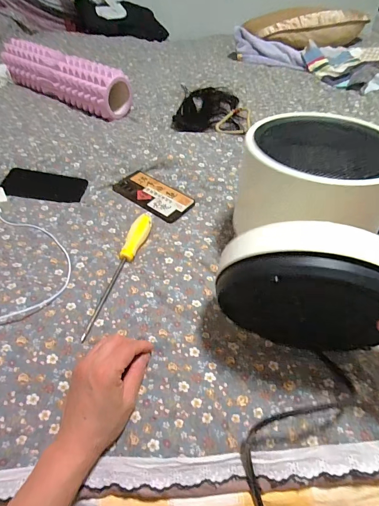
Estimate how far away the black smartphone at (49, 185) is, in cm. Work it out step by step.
Opposite edges: (2, 181), (85, 191)
Actual size across the line of sight ≈ 16.7 cm
Apparent size = √((85 - 2)² + (191 - 181)²) = 84 px
Focal length ≈ 310 px
Distance from the camera = focal length × actual size / apparent size = 310 × 16.7 / 84 = 61.6 cm
